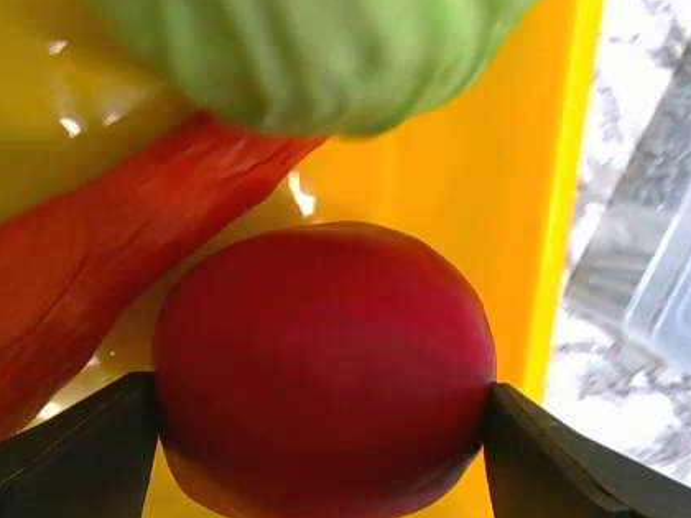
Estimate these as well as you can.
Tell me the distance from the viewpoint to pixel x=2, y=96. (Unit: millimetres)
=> 140
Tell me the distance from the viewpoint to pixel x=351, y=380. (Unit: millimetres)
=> 116
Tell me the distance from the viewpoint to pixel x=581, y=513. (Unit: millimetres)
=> 79
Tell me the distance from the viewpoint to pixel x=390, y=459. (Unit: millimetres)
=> 93
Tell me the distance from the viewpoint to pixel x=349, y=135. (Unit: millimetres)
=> 125
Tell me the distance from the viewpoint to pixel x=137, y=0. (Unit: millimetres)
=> 94
